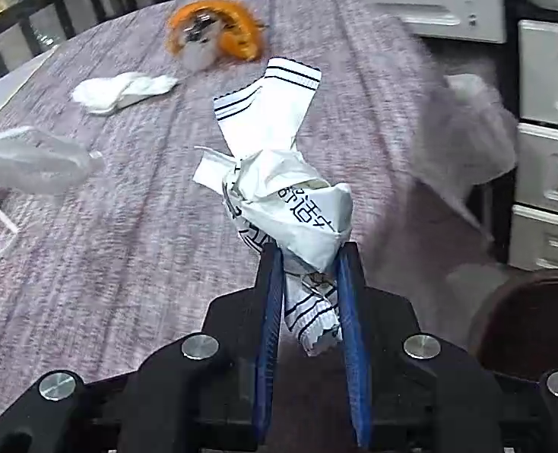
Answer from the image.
please estimate depth for the crumpled white printed wrapper at (x=286, y=200)
It's about 12.2 cm away.
what depth is point (x=499, y=343) at
Close to 38.6 cm.
camera to point (x=195, y=112) longer than camera to point (x=142, y=229)? Reply YES or NO.
YES
From the camera, how far is point (x=492, y=388)?
Estimated at 7.0 cm.
how far point (x=492, y=388) from the crumpled white printed wrapper at (x=286, y=200)
~7.1 cm
From the camera's point of view, is point (x=168, y=351) or point (x=515, y=51) farther away?
Point (x=515, y=51) is farther.
